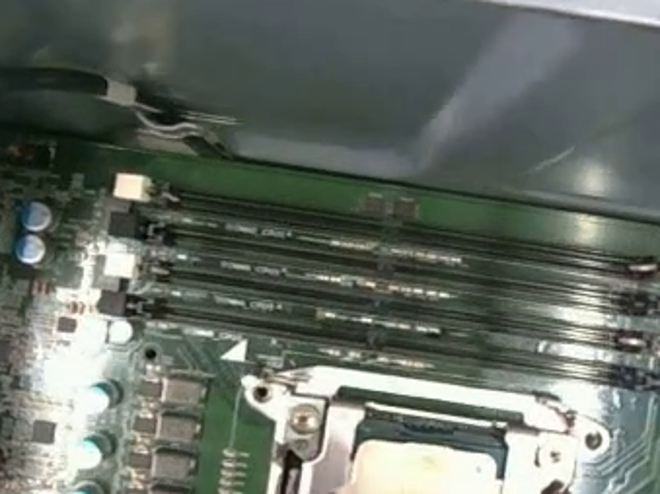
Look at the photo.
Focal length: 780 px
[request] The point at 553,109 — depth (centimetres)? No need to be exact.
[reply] 14 cm
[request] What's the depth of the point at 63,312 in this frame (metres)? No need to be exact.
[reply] 0.21 m
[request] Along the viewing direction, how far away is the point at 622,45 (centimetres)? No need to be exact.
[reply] 11 cm
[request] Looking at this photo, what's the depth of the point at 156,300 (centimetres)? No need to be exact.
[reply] 21 cm
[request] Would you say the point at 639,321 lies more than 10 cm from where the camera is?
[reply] Yes
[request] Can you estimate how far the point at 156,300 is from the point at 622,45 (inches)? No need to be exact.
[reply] 5 in
